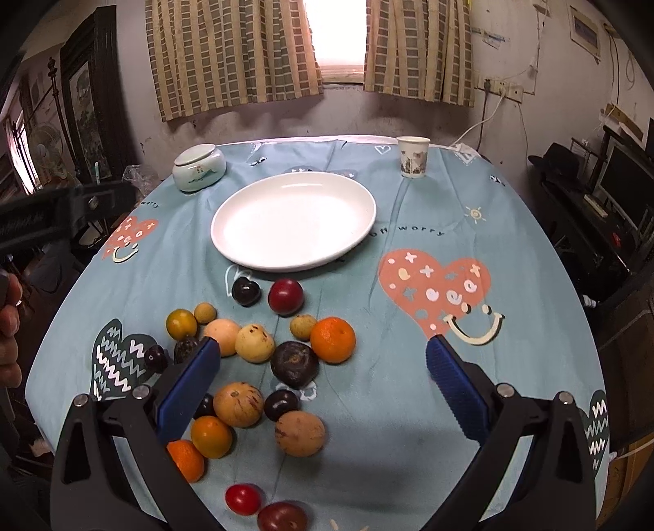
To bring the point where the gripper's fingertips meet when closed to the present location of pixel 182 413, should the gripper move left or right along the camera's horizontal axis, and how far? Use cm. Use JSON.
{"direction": "left", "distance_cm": 5.2}

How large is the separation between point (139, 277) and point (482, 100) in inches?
53.47

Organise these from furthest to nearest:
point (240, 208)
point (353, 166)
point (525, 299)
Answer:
point (353, 166)
point (240, 208)
point (525, 299)

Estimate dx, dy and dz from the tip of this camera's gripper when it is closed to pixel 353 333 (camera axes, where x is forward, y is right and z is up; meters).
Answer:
(0.108, 0.028, -0.028)

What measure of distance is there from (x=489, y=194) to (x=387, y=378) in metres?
0.42

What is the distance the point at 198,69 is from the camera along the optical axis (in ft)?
2.68

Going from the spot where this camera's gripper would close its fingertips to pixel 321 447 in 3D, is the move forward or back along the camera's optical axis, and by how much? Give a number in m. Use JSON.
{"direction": "forward", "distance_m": 0.039}

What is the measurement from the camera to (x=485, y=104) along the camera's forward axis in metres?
0.79

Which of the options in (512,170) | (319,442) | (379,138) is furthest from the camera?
(512,170)

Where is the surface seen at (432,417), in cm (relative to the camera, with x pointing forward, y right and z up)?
(18.7, 10.1, -14.0)

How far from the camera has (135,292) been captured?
31.1 cm

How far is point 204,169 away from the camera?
0.49m

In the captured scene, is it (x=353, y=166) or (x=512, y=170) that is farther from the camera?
(x=512, y=170)

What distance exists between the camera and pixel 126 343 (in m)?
0.25

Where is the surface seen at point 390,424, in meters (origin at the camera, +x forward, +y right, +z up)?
(0.190, 0.060, -0.143)

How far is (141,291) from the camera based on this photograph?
12.37 inches

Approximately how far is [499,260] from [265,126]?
117.8 cm

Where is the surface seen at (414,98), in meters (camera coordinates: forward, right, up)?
(0.767, 0.349, 0.651)

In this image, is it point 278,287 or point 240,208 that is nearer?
point 278,287

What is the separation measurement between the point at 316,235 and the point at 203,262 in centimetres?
17.4

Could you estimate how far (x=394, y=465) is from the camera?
16.1cm

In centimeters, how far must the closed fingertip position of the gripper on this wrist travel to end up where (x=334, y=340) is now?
9.9

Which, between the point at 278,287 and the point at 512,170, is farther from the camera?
the point at 512,170

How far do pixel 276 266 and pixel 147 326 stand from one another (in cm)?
20.0

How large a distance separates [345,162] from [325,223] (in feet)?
0.79

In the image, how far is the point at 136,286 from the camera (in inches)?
12.58

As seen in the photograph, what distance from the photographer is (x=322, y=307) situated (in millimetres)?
283
